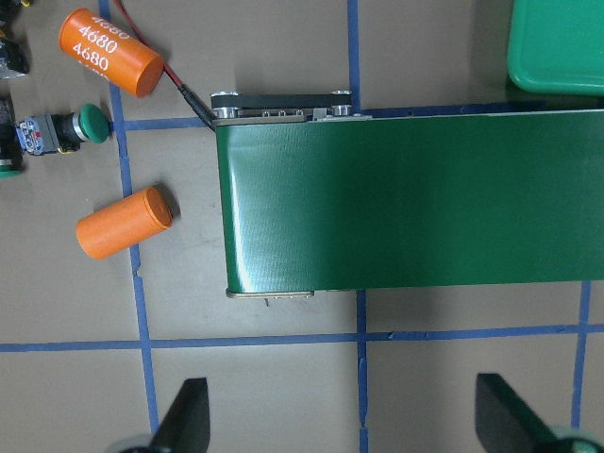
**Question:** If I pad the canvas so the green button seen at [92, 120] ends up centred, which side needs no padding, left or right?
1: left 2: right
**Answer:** 2

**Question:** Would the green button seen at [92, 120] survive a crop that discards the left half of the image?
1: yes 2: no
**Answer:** 2

